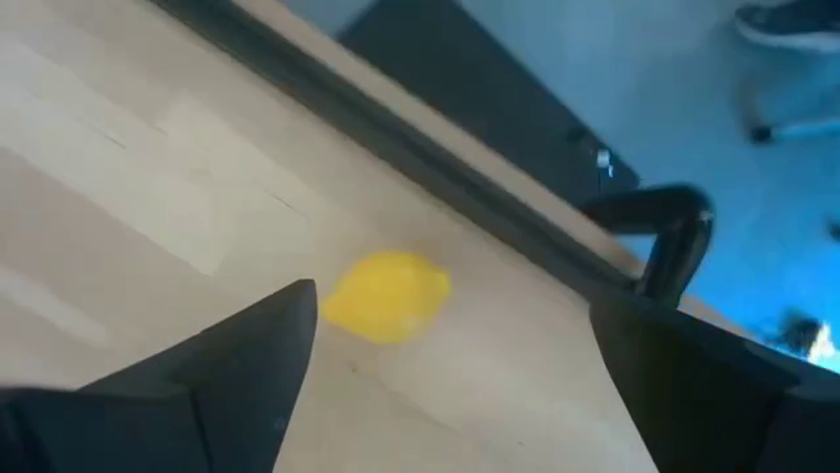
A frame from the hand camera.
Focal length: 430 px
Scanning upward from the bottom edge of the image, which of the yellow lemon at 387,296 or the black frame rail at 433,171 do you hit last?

The black frame rail.

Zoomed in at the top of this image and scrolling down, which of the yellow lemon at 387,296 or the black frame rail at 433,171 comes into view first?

The black frame rail.

